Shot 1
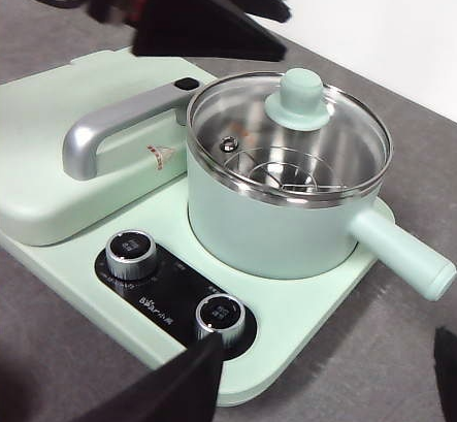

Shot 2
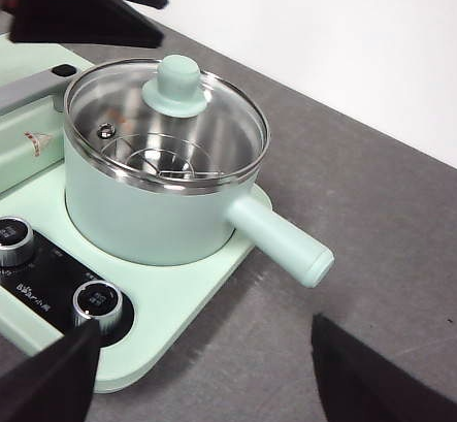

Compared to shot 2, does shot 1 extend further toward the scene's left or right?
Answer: Left
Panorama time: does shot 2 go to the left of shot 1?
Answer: No
